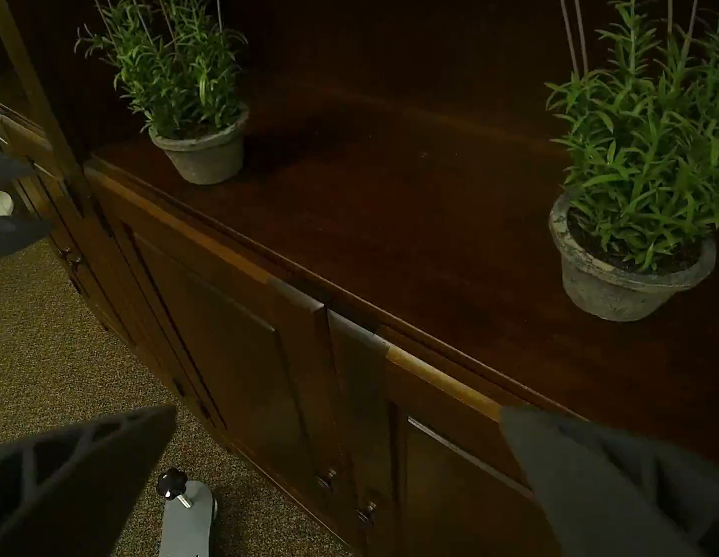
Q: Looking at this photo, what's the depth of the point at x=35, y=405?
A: About 120.3 centimetres.
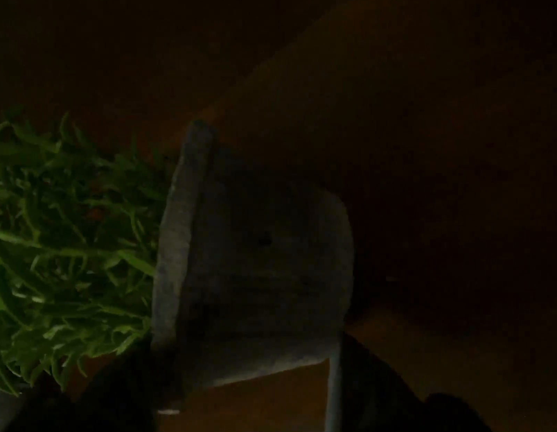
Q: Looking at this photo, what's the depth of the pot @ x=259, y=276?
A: About 8.5 centimetres.
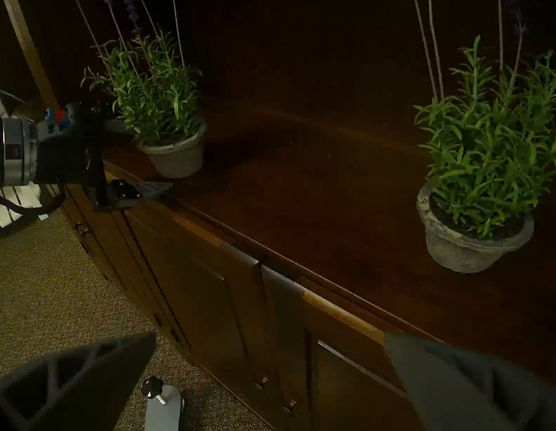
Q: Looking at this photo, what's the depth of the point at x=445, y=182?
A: About 26.9 centimetres.
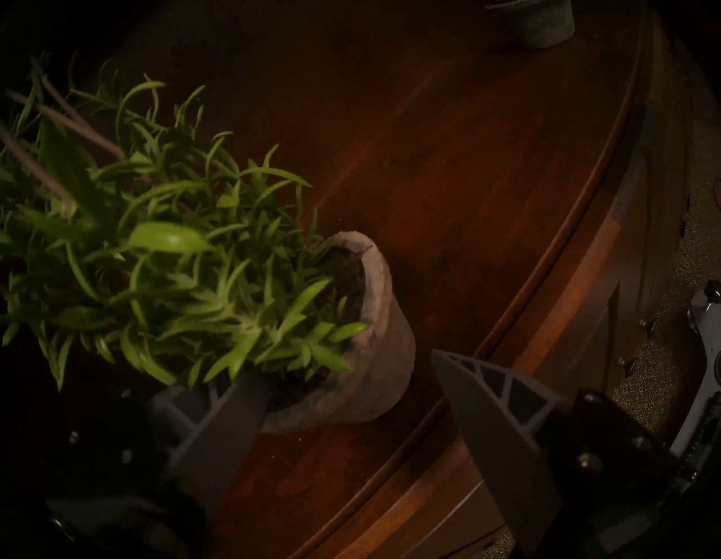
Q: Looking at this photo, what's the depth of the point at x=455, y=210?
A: About 18.1 centimetres.
